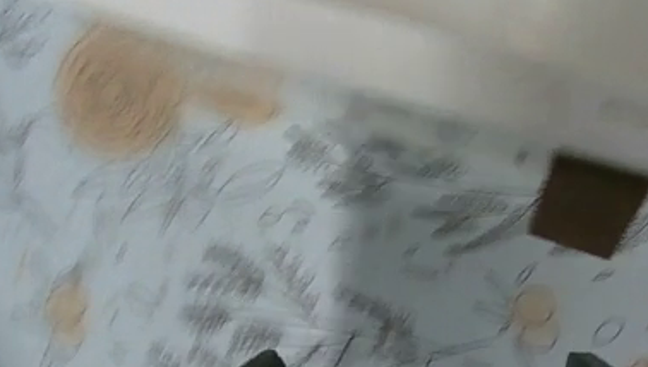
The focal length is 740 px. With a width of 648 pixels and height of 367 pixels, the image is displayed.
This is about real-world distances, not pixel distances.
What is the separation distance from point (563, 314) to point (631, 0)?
87 millimetres

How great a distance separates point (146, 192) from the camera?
229mm

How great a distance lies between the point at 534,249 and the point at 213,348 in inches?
3.83

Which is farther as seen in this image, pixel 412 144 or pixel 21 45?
pixel 21 45

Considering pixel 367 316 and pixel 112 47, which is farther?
pixel 112 47

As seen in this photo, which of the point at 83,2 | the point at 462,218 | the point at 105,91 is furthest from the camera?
the point at 105,91

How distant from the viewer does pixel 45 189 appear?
0.778ft

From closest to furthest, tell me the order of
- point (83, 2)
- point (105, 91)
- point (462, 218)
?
point (83, 2)
point (462, 218)
point (105, 91)

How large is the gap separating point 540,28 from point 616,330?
85 mm

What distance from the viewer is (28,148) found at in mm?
240

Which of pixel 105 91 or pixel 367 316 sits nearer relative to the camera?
pixel 367 316

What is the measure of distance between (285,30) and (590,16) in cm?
10.1

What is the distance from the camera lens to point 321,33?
140 mm

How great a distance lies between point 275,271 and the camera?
21.7cm

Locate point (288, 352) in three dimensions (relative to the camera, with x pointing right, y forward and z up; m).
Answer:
(-0.010, 0.214, -0.049)

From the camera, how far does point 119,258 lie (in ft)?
0.753

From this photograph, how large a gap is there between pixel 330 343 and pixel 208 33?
10.1cm

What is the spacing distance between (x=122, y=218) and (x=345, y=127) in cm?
7.2

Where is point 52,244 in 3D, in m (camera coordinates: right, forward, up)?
(-0.080, 0.235, -0.019)

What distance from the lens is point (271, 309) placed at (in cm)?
21.6

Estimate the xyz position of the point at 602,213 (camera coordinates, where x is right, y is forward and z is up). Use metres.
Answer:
(0.061, 0.155, -0.006)

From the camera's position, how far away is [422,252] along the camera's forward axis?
207 millimetres

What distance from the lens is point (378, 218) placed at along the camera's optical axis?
211 millimetres
